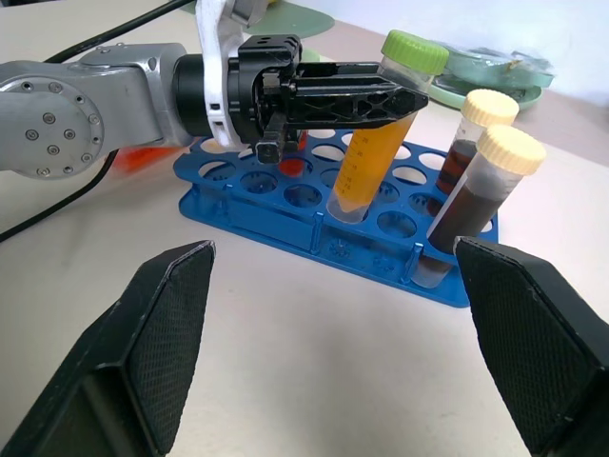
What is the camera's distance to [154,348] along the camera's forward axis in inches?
2.53

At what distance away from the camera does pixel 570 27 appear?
534mm

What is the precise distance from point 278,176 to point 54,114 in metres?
0.145

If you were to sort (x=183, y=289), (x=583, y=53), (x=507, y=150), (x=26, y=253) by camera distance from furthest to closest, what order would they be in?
(x=583, y=53) → (x=26, y=253) → (x=507, y=150) → (x=183, y=289)

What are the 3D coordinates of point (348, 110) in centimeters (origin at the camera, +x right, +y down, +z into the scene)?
(2.5, -6.0, 19.4)

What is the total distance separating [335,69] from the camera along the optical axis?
0.686 feet

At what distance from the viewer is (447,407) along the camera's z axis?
211 mm

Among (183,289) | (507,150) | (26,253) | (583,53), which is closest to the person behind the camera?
(183,289)

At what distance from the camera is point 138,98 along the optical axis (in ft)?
0.662

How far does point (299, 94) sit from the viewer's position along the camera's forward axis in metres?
0.191

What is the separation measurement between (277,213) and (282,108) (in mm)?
83

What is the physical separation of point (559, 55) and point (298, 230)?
55.1 centimetres

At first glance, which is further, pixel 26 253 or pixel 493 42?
pixel 493 42

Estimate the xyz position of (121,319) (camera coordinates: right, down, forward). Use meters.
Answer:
(-0.029, 0.015, 0.062)

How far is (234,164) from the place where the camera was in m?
0.286

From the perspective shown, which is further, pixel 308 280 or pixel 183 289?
pixel 308 280

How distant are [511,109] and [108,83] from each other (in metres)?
0.241

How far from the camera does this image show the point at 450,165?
11.11 inches

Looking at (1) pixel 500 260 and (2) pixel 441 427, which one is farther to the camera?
(2) pixel 441 427

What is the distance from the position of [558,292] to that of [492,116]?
0.678 feet

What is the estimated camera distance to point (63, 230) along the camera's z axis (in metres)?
0.277

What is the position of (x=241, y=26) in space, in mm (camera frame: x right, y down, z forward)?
(-31, -108, 200)

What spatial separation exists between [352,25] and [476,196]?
61.4cm
